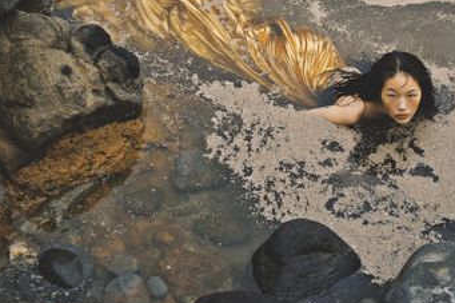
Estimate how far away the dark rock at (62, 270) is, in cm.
343.9
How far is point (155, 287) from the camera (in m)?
3.42
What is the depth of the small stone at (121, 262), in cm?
349.2
